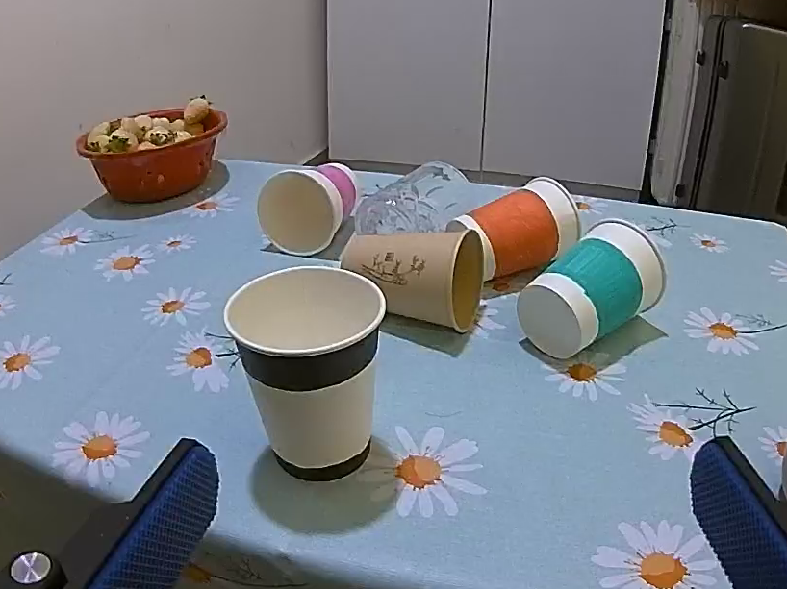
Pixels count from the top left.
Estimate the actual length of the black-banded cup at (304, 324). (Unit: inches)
Roughly 4 inches.
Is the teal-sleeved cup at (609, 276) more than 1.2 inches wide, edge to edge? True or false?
True.
